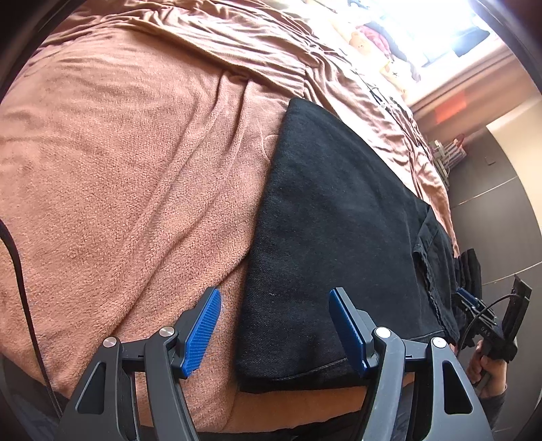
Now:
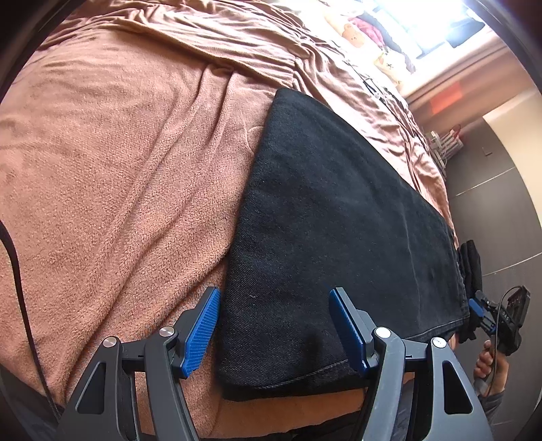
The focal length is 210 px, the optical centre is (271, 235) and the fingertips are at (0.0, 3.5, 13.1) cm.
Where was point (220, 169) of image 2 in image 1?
[239, 174]
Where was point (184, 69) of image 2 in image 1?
[202, 74]
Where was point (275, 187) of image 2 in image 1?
[291, 193]
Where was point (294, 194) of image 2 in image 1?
[307, 200]
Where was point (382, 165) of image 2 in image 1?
[387, 174]
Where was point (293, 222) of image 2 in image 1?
[307, 226]
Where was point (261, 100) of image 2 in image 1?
[275, 109]
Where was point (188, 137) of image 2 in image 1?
[209, 143]
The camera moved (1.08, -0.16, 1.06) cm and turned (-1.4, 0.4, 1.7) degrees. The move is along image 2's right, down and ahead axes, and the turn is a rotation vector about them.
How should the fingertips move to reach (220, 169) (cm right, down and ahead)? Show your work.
In image 1: (239, 174)
Lens distortion: too large to triangulate
Depth by eye ≈ 14.9 cm
Right of the camera ≈ -3.9 cm
Down from the camera ≈ -5.0 cm
From the fingertips = (right, down, depth) - fingertips = (-3.9, -5.0, 14.9) - (0.0, 3.5, 13.1) = (-3.9, -8.5, 1.8) cm
Between the fingers? no
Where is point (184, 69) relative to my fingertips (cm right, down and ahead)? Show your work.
In image 1: (202, 74)
Lens distortion: too large to triangulate
Depth by eye ≈ 16.4 cm
Right of the camera ≈ -9.8 cm
Down from the camera ≈ -18.6 cm
From the fingertips = (right, down, depth) - fingertips = (-9.8, -18.6, 16.4) - (0.0, 3.5, 13.1) = (-9.8, -22.1, 3.3) cm
Between the fingers? no
